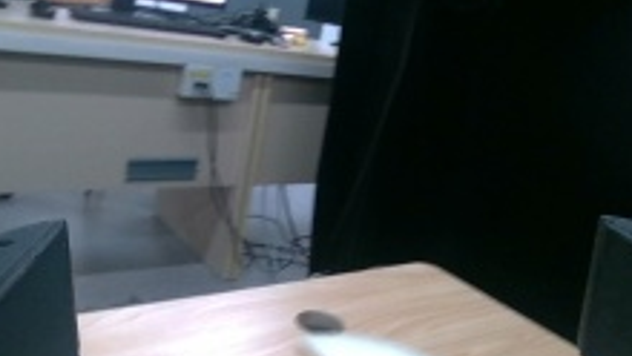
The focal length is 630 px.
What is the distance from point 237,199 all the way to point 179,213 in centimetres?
40.4

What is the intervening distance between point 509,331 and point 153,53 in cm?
117.8

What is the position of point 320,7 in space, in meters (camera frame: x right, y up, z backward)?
(0.010, 0.674, -2.526)

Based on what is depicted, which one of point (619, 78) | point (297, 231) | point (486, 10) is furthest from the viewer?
point (297, 231)

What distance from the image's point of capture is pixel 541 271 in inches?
60.61

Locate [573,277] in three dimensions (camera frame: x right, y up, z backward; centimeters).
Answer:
(58.9, -23.1, -147.6)

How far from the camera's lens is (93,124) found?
1557 millimetres

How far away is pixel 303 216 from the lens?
2.288 meters

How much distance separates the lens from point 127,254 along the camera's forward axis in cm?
200.2

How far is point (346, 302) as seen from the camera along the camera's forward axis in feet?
2.235

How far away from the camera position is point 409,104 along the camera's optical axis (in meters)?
1.683

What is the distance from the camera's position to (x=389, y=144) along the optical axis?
168.0 cm

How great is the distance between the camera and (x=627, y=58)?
1.359 meters

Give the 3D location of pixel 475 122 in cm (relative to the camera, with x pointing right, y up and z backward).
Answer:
(40.9, 14.3, -167.1)

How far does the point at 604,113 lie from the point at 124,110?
44.56 inches

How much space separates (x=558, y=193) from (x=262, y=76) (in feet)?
2.778

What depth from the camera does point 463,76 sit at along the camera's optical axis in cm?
167.9

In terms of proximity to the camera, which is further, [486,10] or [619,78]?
[486,10]

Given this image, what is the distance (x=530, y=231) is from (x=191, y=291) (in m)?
0.972

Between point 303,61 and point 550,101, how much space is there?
0.701 meters

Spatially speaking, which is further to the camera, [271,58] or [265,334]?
[271,58]

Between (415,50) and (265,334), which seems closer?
(265,334)

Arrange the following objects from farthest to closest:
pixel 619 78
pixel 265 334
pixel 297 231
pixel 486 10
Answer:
pixel 297 231 → pixel 486 10 → pixel 619 78 → pixel 265 334
